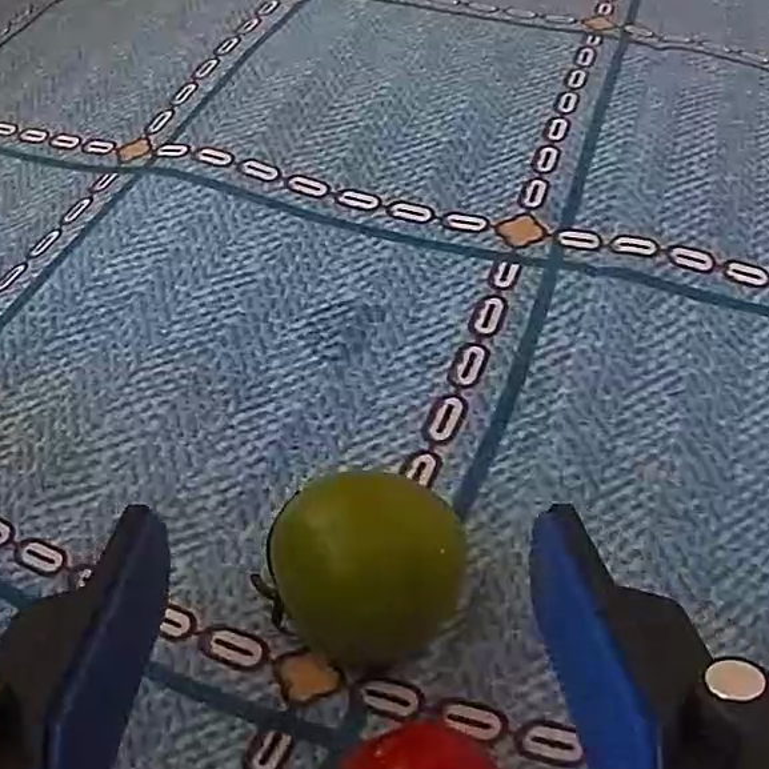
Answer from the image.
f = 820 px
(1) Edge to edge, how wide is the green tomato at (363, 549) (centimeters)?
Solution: Roughly 3.3 cm.
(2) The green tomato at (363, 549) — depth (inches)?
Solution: Approximately 5.1 in.
